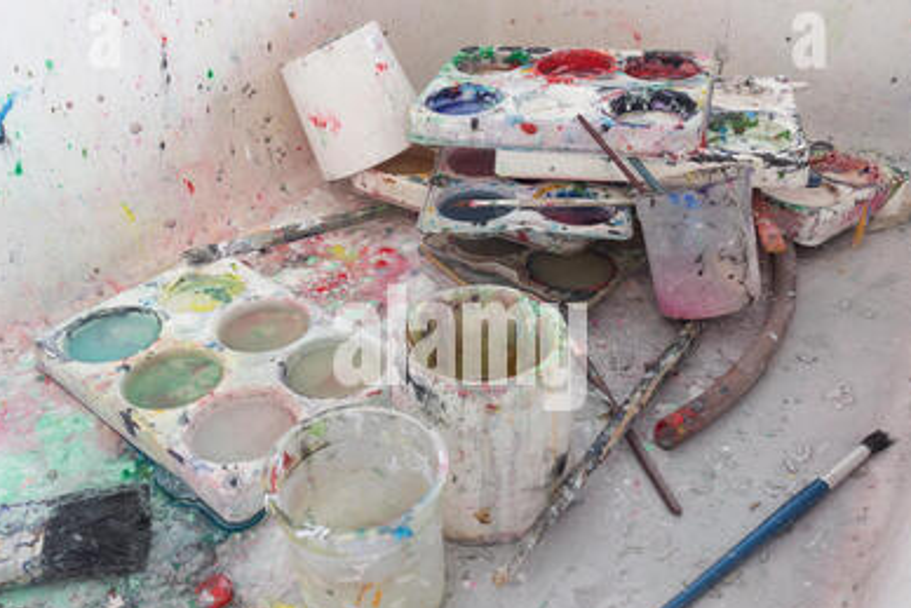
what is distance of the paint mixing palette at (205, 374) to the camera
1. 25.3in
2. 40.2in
1
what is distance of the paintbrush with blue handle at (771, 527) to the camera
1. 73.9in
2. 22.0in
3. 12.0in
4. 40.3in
2
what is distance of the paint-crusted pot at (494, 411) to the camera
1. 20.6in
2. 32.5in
1
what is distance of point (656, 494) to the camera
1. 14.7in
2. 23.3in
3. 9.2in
2
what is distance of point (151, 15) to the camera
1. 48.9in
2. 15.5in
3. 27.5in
3
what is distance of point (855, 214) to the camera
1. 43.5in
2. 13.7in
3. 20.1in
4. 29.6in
4
